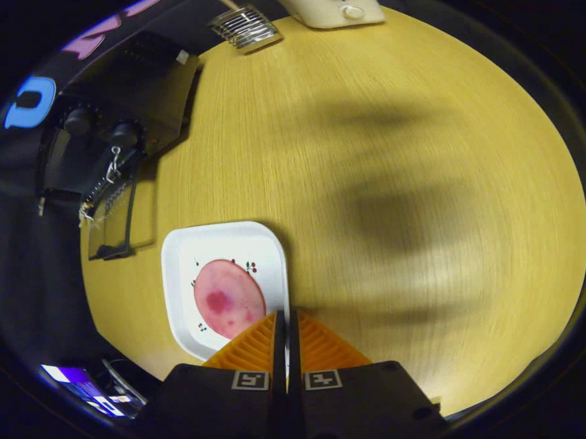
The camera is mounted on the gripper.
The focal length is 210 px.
<question>With the round pink slice @ (228, 298) as zero, what's the depth of the white square plate @ (178, 258) (meters)? Digits only.</question>
<answer>0.033</answer>
<question>Give me the depth of the surface at (290, 209). Answer in meters. Digits only.</question>
<answer>0.173</answer>
<question>Tell me: the surface at (420, 285) or the surface at (183, 100), which is nearer the camera?</question>
<answer>surface at (420, 285)</answer>
<question>Depth estimate for the surface at (420, 355), please. Answer in meters. Digits only.</question>
<answer>0.110</answer>
<question>Depth reading at the surface at (303, 213) (meters)? Digits only.</question>
<answer>0.168</answer>
